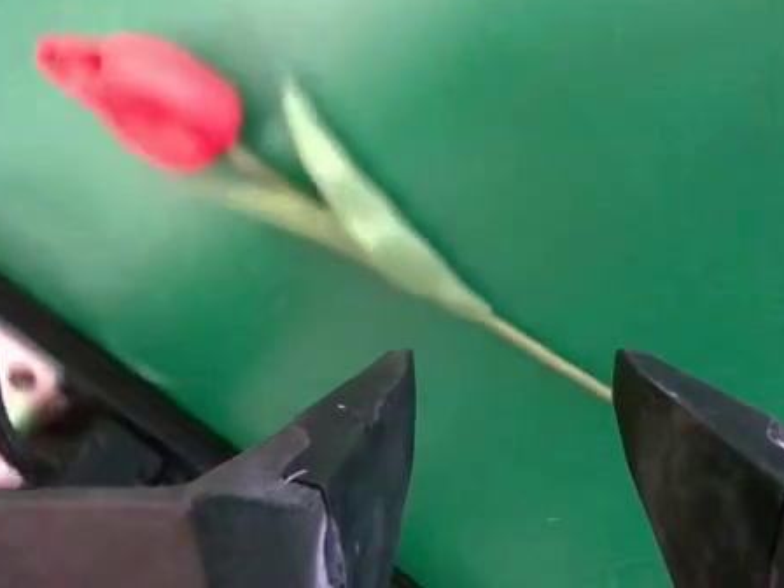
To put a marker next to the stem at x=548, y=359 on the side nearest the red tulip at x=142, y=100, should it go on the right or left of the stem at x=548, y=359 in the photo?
Left.
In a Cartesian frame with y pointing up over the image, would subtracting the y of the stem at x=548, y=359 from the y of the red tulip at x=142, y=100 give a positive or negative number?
Positive.
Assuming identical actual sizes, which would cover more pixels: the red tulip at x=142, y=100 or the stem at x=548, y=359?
The red tulip.
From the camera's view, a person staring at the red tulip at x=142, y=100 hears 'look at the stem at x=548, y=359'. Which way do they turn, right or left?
Right.
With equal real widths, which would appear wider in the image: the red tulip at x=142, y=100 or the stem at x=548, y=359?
The red tulip.
